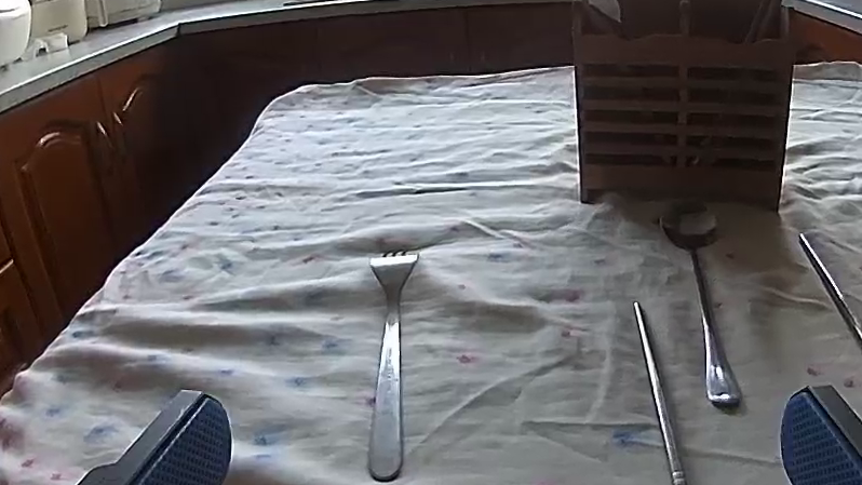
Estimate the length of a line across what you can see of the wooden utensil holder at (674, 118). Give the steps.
Physical span ≈ 14.1 cm
Opposite edges: (577, 104), (788, 113)
Span in the image = √((788 - 577)² + (113 - 104)²) = 211 px
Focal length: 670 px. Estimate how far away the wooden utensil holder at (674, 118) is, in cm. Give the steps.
Depth = focal length · physical span / span in the image = 670 · 14.1 / 211 = 44.8 cm
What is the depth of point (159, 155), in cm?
139.4
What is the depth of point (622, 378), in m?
0.28
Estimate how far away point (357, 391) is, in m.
0.28
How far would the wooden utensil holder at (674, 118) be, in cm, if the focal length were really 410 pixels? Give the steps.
Depth = focal length · physical span / span in the image = 410 · 14.1 / 211 = 27.4 cm
